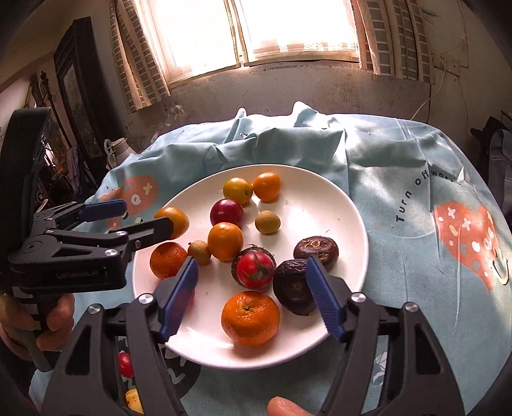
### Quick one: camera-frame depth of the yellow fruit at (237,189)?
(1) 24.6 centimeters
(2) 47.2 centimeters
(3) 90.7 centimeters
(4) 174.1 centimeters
(1) 24.6 centimeters

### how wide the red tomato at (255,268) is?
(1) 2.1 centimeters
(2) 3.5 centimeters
(2) 3.5 centimeters

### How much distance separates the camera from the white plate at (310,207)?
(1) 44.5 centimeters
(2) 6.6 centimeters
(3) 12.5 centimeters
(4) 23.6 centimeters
(4) 23.6 centimeters

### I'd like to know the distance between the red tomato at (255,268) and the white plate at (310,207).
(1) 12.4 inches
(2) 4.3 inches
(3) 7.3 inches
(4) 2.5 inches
(2) 4.3 inches

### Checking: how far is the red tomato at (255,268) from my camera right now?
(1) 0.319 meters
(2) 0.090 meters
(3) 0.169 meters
(3) 0.169 meters

